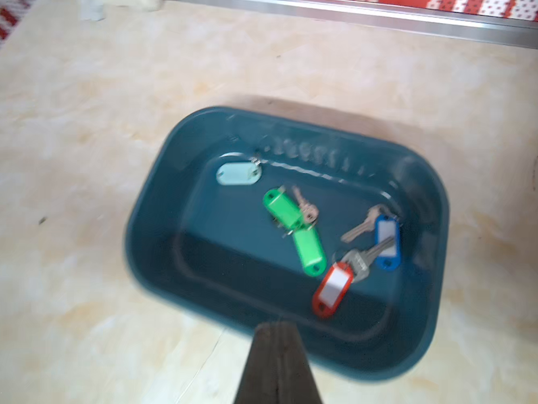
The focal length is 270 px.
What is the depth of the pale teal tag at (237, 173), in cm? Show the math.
Physical span ~ 5.2 cm
Edge pixels: (216, 173), (261, 173)
Span in the image = 261 - 216 = 45 px
Depth = focal length * physical span / span in the image = 270 * 5.2 / 45 = 31.2 cm
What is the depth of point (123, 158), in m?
0.338
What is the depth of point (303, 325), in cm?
24.6
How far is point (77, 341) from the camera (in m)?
0.273
